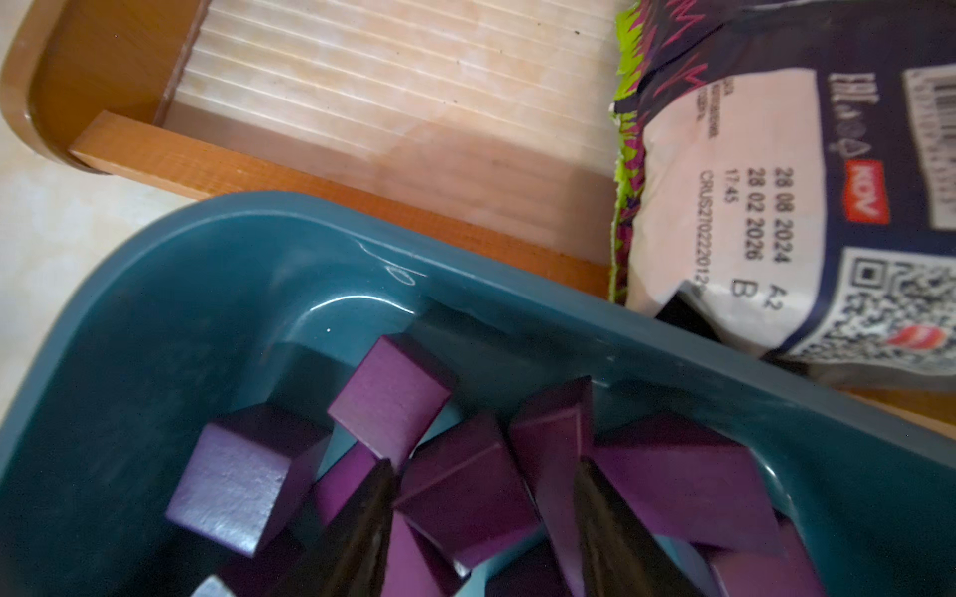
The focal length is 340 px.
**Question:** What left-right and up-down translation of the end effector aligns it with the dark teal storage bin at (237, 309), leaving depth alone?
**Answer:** It needs 80 mm left and 33 mm up.

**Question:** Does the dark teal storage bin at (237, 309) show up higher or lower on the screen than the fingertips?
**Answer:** The dark teal storage bin at (237, 309) is higher in the image.

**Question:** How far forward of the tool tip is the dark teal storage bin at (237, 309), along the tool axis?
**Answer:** About 31 mm, forward only.

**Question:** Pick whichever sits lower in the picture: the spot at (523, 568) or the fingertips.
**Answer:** The spot at (523, 568) is lower in the picture.

